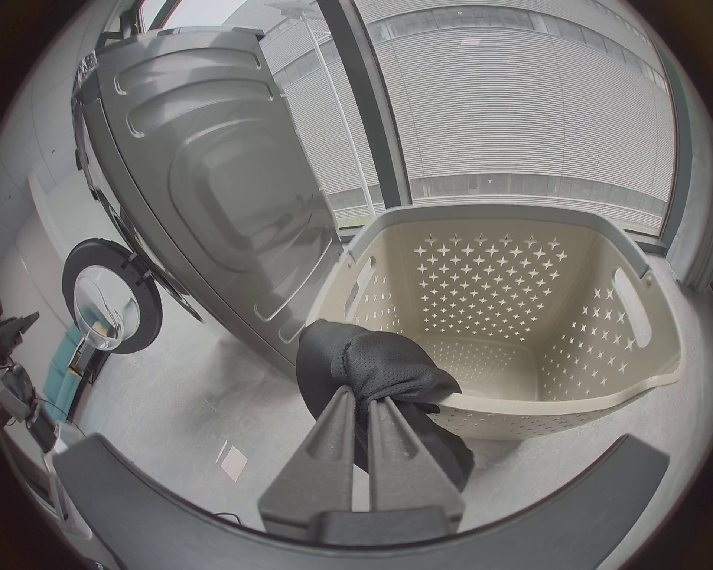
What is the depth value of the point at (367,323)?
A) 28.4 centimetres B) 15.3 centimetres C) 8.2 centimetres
A
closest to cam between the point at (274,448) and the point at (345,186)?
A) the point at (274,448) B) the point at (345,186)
A
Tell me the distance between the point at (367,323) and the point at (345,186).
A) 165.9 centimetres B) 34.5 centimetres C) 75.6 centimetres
C
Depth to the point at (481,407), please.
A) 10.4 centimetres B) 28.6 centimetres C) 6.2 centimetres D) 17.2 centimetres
A
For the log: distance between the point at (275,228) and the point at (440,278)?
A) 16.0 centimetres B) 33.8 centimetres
B
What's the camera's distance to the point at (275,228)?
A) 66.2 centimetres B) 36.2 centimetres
B
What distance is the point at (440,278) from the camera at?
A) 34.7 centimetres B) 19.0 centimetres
A
